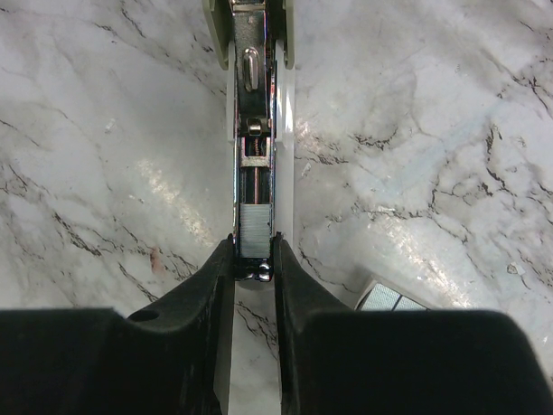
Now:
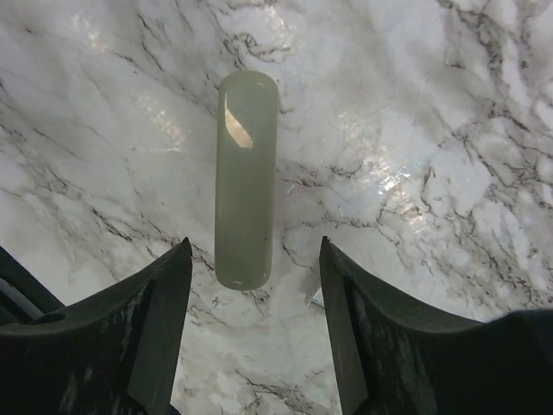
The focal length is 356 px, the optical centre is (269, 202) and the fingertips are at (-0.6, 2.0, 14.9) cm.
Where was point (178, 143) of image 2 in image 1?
[160, 120]
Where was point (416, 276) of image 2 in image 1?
[502, 291]
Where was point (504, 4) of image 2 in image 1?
out of view
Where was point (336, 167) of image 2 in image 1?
[363, 136]
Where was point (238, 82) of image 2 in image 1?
out of view
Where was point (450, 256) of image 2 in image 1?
[549, 256]
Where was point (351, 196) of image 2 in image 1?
[389, 174]
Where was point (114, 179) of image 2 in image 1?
[82, 172]
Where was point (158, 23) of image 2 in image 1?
out of view
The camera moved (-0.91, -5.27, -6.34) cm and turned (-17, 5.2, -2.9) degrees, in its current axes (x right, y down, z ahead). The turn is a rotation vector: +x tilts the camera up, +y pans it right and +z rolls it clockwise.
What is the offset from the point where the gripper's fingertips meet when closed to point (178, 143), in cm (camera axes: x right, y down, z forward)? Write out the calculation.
Match in image 1: (160, 120)
Lens distortion: small
Corrected for the turn = (160, 120) rotated by (17, -5.2, 2.9) degrees = (114, -16)
Shift in y = -16 - 143 = -159 px
Pixels from centre = -16 - 202 = -218 px
Depth = (focal length * move down - pixels from centre * move ahead) / shift = (356 * (-5.27) - (-218) * (-6.34)) / (-159) = (-1876.12 - 1382.12) / (-159) = -3258.24 / (-159) = 20.5 cm
Right of the camera = (x - centre x) * depth / focal length = (178 - 269) * 20.5 / 356 = -5.2 cm
Down from the camera = (y - centre y) * depth / focal length = (143 - 202) * 20.5 / 356 = -3.4 cm
From the fingertips = (right, down, depth) - fingertips = (-5.2, -3.4, 20.5) - (-0.6, 2.0, 14.9) = (-4.6, -5.4, 5.6) cm
Would the fingertips close on that exact spot? no
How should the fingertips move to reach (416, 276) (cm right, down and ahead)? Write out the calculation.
Match in image 1: (502, 291)
Lens distortion: small
Corrected for the turn = (502, 291) rotated by (17, -5.2, 2.9) degrees = (450, 192)
Shift in y = 192 - 276 = -84 px
Pixels from centre = 192 - 202 = -10 px
Depth = (focal length * move down - pixels from centre * move ahead) / shift = (356 * (-5.27) - (-10) * (-6.34)) / (-84) = (-1876.12 - 63.4) / (-84) = -1939.52 / (-84) = 23.1 cm
Right of the camera = (x - centre x) * depth / focal length = (416 - 269) * 23.1 / 356 = 9.5 cm
Down from the camera = (y - centre y) * depth / focal length = (276 - 202) * 23.1 / 356 = 4.8 cm
From the fingertips = (right, down, depth) - fingertips = (9.5, 4.8, 23.1) - (-0.6, 2.0, 14.9) = (10.1, 2.8, 8.2) cm
Would the fingertips close on that exact spot? no
